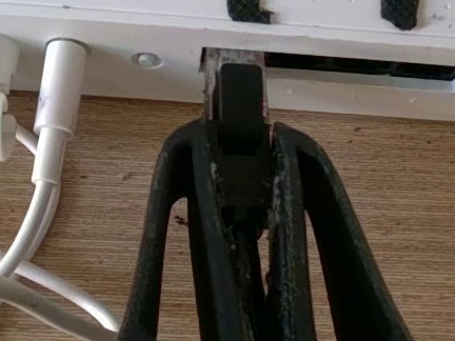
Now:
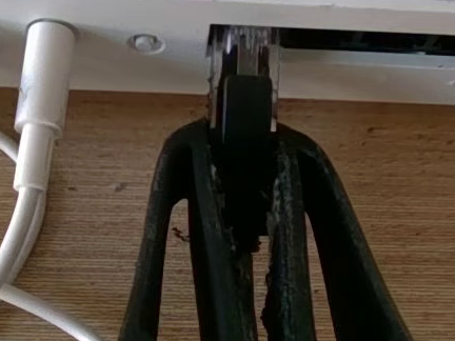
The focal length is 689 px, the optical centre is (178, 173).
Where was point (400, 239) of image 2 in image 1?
[382, 228]
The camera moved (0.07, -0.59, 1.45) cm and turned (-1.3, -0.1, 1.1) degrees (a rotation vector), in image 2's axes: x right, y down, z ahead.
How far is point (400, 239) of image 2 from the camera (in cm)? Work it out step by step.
In image 1: (382, 228)
Lens distortion: small
Without the rotation = (382, 228) rotated by (1.3, 0.1, -1.1) degrees = (384, 208)
Parallax in y = 208 − 239 = -31 px
Pixels from centre = 208 − 173 = 35 px
Depth = (focal length × move down − pixels from centre × move ahead) ÷ parallax = (689 × (-0.59) − 35 × 1.45) ÷ (-31) = (-406.51 − 50.75) ÷ (-31) = -457.26 ÷ (-31) = 14.8 cm
